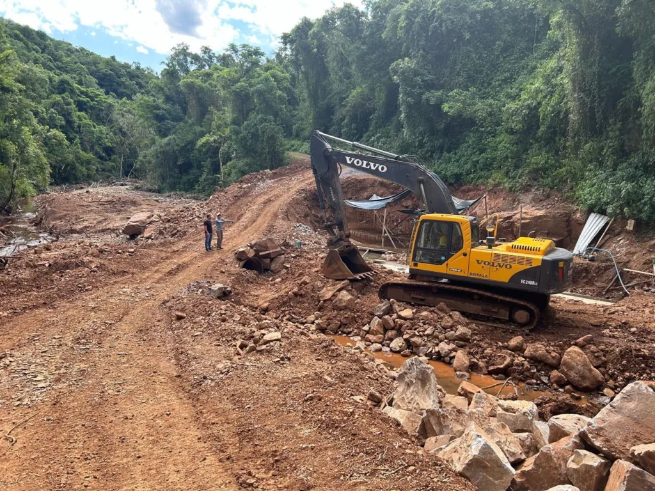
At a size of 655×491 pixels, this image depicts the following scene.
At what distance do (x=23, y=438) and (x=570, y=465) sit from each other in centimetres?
559

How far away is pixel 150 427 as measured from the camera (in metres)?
5.00

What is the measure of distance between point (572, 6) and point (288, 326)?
14.3 m

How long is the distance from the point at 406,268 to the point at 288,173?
52.0ft

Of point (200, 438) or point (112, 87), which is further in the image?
point (112, 87)

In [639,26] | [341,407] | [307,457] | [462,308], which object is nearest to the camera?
[307,457]

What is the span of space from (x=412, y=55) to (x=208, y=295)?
72.4 feet

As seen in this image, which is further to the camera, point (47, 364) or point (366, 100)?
point (366, 100)

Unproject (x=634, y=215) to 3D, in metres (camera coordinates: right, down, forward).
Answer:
(9.41, -0.93, 13.06)

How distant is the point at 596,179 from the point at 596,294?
4646 millimetres

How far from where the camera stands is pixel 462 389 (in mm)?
6566

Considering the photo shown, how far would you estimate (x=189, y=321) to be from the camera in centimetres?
865

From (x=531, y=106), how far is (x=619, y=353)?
47.1 ft

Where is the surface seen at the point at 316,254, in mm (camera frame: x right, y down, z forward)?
(-343, 301, 13812)

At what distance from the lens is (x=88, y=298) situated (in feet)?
32.2

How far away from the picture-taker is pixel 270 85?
32.9 metres

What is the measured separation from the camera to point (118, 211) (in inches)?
992

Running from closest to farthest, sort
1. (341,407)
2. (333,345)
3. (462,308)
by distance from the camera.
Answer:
(341,407)
(333,345)
(462,308)

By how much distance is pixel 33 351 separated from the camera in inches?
274

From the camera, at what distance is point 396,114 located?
30359 mm

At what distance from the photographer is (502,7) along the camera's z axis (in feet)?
82.8

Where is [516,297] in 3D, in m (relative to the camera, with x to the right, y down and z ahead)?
(4.13, 1.14, 9.29)
